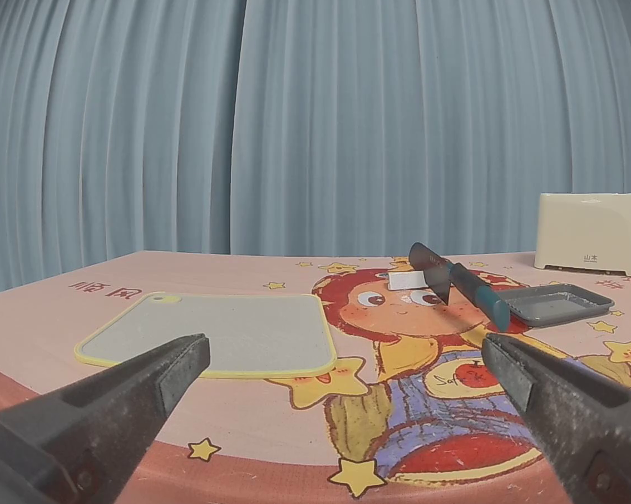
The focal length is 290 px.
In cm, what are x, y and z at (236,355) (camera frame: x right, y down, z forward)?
(-7.4, 9.9, 27.2)

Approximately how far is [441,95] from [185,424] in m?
1.345

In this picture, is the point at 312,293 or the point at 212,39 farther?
the point at 212,39

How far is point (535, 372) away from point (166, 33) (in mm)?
1674

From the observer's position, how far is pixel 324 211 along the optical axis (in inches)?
47.01

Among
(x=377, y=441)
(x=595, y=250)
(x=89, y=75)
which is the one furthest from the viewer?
(x=89, y=75)

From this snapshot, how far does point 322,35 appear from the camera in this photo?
1039 mm

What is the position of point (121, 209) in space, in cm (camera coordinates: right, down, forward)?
(-94.4, -17.3, 126.3)

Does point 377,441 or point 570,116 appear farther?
point 570,116

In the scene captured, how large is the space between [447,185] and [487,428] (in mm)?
1154

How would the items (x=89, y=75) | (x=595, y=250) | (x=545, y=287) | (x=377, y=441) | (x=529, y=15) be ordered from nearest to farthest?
(x=377, y=441), (x=545, y=287), (x=595, y=250), (x=529, y=15), (x=89, y=75)

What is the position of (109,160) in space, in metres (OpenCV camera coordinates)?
(-1.009, -0.405, 1.202)

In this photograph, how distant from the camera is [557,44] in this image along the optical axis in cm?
93.3

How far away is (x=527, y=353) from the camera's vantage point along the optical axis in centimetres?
7.7

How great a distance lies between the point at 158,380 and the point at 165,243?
4.383ft

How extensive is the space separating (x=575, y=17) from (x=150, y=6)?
2319 mm

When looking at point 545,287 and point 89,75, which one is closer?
point 545,287

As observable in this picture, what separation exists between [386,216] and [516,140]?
71.3cm

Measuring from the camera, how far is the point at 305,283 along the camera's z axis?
0.511 metres

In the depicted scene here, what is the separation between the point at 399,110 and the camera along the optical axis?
1.086 meters

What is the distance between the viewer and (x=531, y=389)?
6.9cm

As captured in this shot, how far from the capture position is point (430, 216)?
1150mm

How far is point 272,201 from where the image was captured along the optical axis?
1.195 meters
